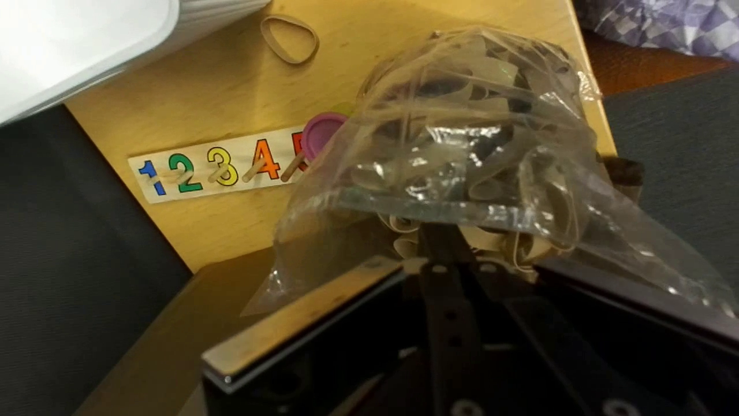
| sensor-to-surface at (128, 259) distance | 18.9 inches |
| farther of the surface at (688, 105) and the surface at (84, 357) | The surface at (688, 105) |
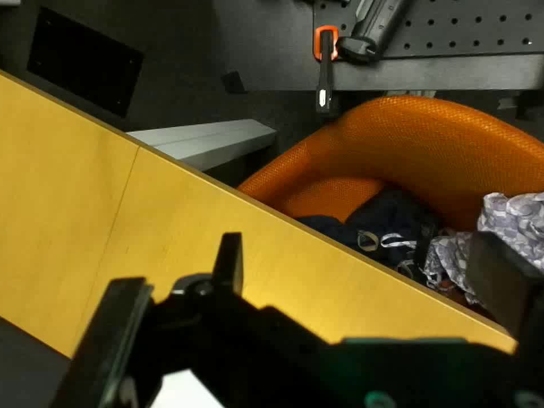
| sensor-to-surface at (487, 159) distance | 22.4 inches |
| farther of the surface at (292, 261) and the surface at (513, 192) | The surface at (292, 261) |
